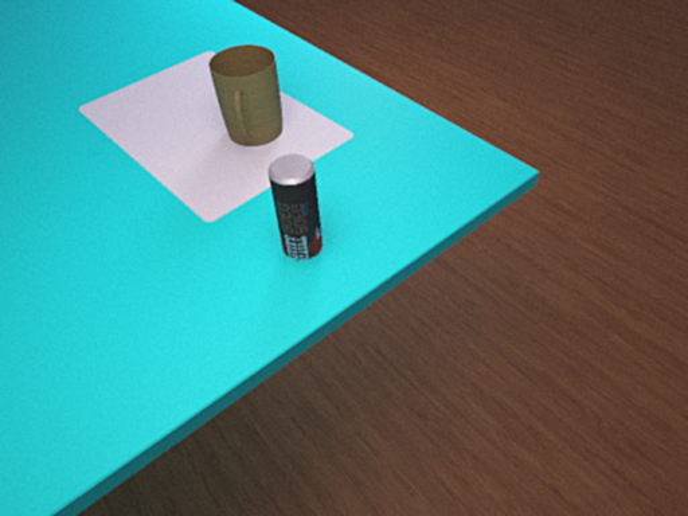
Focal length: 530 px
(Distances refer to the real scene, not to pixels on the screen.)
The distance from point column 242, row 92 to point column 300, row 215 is 26.3 cm.
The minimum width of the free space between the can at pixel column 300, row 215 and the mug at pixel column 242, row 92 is 18.5 cm.
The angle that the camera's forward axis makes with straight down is 42 deg.
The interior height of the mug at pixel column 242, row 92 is 12.0 cm.
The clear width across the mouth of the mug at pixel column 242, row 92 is 9.6 cm.
